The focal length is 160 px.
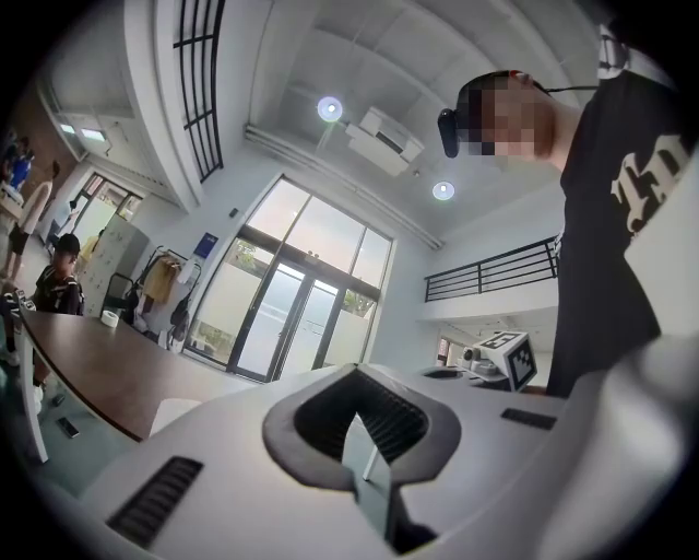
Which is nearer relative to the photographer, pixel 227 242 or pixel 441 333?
pixel 227 242

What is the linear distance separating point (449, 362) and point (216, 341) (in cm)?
626.1

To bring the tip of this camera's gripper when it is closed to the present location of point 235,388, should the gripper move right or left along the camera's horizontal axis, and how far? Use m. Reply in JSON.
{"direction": "left", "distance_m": 0.729}

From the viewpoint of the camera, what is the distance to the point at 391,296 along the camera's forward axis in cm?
395.1

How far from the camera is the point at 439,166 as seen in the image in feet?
11.529

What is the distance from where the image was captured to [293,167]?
3.606m

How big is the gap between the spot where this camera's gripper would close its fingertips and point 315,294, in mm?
3500

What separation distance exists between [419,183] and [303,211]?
329.8 centimetres

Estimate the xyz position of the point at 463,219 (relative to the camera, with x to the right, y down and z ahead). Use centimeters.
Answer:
(333.6, -187.8, 430.9)

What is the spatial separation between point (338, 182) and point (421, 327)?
443.1cm

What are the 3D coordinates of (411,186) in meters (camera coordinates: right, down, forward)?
(1.649, -2.725, 4.234)

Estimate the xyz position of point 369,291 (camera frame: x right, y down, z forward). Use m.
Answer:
(0.391, 0.262, 4.051)

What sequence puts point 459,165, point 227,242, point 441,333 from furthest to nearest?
1. point 441,333
2. point 459,165
3. point 227,242

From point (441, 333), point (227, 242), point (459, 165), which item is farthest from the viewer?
point (441, 333)

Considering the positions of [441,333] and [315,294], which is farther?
[441,333]

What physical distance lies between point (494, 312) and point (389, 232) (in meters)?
3.260

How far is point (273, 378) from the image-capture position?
2.721 meters

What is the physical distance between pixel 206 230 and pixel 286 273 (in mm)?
1817

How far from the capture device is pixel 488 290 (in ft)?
9.664

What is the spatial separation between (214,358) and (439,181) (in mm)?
6641

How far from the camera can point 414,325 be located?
408.6 centimetres

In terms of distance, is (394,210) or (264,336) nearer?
(264,336)

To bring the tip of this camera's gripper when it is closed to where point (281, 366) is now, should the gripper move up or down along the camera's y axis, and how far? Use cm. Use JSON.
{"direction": "down", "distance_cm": 162.4}

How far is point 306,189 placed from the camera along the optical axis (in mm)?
3940

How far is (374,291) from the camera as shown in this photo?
4105mm

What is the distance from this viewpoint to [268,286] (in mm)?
3071

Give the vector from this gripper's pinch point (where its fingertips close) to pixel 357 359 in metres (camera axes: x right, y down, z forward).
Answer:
(0.079, 1.751, 3.468)
